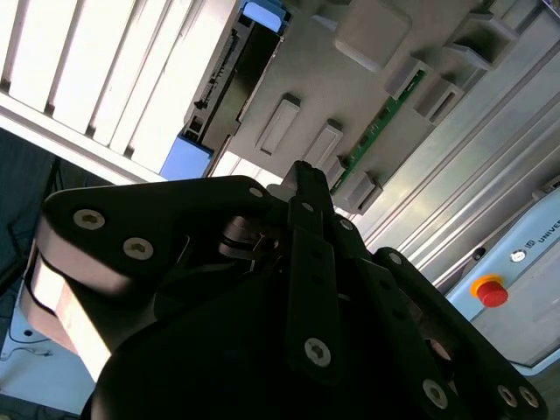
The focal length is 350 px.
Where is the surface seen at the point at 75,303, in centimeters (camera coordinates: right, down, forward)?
(-4.3, 2.0, 7.3)

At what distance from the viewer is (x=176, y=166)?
18.6 cm

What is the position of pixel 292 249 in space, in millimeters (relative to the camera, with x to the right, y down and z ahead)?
(4, 11, 94)

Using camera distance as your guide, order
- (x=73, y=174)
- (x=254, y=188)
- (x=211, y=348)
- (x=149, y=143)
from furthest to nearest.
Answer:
1. (x=73, y=174)
2. (x=149, y=143)
3. (x=254, y=188)
4. (x=211, y=348)

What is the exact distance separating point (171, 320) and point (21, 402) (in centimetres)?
247.6

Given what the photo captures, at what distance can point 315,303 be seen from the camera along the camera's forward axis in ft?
0.26

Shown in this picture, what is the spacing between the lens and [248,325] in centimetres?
7.4

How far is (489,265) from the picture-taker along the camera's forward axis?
373 millimetres

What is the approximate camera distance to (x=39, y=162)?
1.23 meters

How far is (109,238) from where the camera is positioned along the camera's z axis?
7.5cm

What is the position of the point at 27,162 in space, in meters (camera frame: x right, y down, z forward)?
(-0.903, -0.166, 1.229)

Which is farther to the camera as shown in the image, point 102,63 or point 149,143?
point 149,143

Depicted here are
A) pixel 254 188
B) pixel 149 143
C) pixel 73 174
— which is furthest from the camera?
pixel 73 174

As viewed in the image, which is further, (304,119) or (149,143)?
(149,143)

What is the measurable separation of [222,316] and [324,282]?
2.7 cm

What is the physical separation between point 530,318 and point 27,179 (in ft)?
5.00

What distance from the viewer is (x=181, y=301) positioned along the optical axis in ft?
0.27

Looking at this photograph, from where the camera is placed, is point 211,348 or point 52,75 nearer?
point 211,348

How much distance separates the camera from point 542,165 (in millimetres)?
354

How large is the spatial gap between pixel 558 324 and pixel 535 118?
281 millimetres

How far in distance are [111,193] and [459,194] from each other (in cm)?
37.1

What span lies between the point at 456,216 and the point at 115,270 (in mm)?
392

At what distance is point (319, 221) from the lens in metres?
0.12
